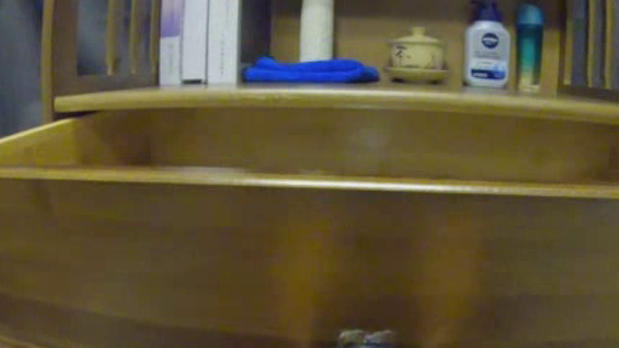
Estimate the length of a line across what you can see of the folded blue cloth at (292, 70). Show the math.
Physical size ~ 15.0 cm
Endpoints: (245, 70), (376, 70)
Apparent size = 376 - 245 = 131 px
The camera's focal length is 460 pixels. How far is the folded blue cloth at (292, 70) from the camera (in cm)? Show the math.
Depth = focal length * physical size / apparent size = 460 * 15.0 / 131 = 52.7 cm
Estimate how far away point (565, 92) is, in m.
0.59
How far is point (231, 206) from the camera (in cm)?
12.7
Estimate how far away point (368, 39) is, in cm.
61.5
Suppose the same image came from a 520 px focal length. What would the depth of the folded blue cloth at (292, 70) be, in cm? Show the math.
Depth = focal length * physical size / apparent size = 520 * 15.0 / 131 = 59.5 cm
